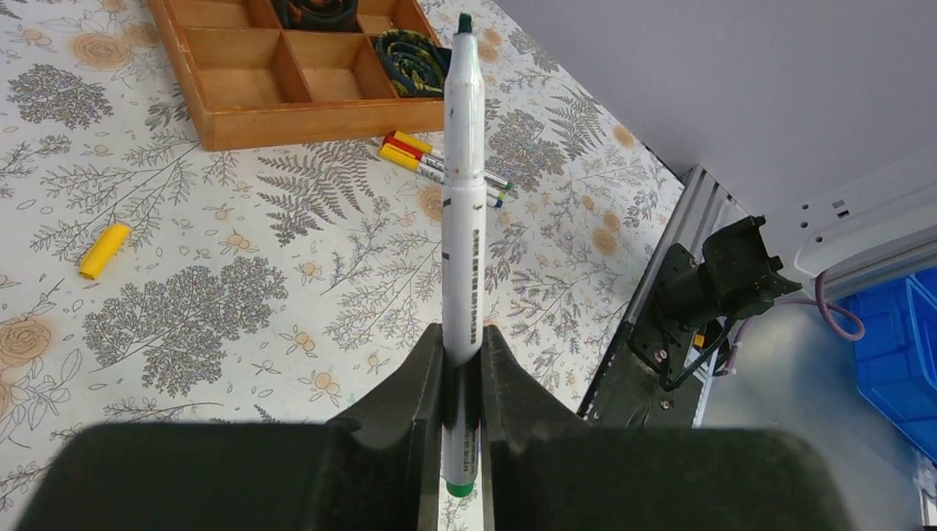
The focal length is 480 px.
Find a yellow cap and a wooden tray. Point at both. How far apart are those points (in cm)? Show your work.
Yellow cap: at (102, 251), depth ≈ 32.2 cm
Wooden tray: at (281, 85), depth ≈ 45.3 cm
Gap across the image ≈ 17.8 cm
Depth gap = 45.3 - 32.2 = 13.1 cm
Straight-line distance = sqrt(gap across the image^2 + depth gap^2) = sqrt(17.8^2 + 13.1^2) = 22.1 cm
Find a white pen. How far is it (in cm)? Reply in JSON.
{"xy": [463, 94], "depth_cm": 9.1}
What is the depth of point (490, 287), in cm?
47.4
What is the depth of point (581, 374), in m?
0.478
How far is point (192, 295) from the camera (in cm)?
34.5
